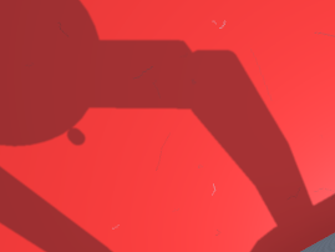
How far off is point (214, 190) from whoever took this picture, in centimetres? A rough figure will do. Number only.
16
Please tell me the depth of point (0, 158) as seen from the camera. Report lengths in centimetres. A rough figure will do. Number only.
18
Estimate the camera's range to point (133, 126). Report lengths in centimetres. A rough figure will do. Number only.
17
What is the Euclidean distance between point (43, 26) and point (133, 126), in centimetres? A rough figure will do. Number only.
5
How far is point (147, 167) from me, looking through this camera, in centimetres? A rough figure will do. Number only.
17
How far away from the viewer does point (43, 26) sit, in centimetres? A rough figure will do. Number only.
17
How far is point (87, 131) from me, looking through this camera, in centimetres? A rough figure will do. Number only.
17
What's the depth to point (96, 84), in centimetres? A rough figure will do. Number only.
17
